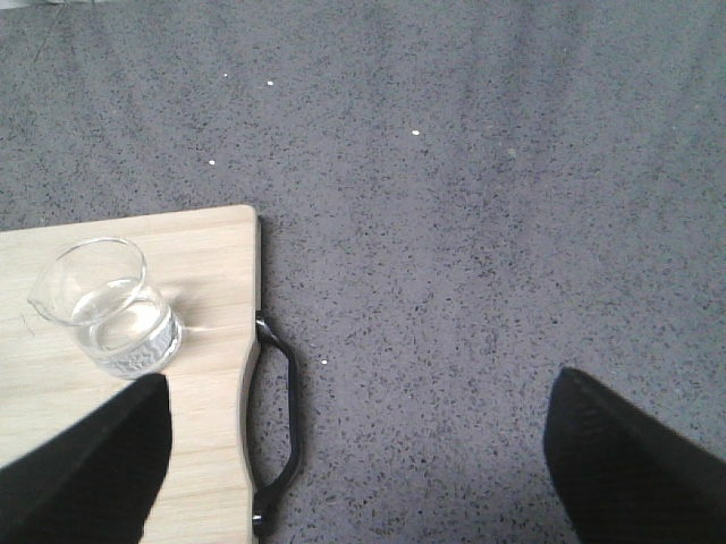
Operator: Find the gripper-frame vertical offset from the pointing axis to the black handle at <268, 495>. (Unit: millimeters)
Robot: down: 116
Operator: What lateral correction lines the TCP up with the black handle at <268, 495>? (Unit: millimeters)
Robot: left: 43
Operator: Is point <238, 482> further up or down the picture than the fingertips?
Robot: down
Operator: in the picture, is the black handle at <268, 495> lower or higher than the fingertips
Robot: lower
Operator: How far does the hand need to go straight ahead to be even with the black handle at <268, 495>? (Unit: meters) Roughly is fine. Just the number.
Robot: 0.10
